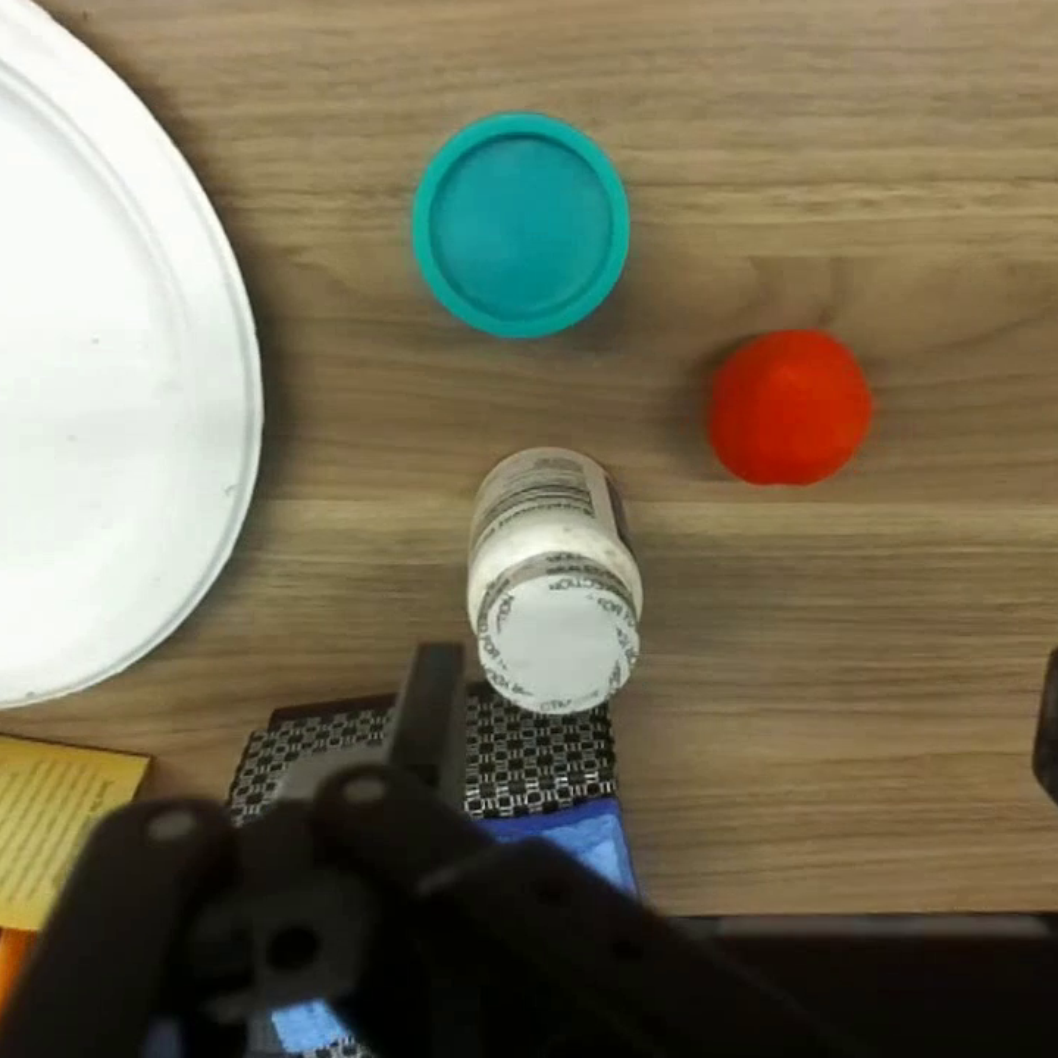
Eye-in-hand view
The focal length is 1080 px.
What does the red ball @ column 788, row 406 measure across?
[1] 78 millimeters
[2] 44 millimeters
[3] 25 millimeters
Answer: [2] 44 millimeters
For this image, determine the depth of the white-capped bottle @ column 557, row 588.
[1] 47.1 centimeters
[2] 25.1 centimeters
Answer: [2] 25.1 centimeters
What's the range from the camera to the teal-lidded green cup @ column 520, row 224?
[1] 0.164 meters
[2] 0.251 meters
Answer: [2] 0.251 meters
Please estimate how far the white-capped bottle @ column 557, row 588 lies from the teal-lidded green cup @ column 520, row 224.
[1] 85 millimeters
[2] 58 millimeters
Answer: [1] 85 millimeters
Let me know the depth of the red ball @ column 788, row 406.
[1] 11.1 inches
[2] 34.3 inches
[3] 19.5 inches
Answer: [1] 11.1 inches
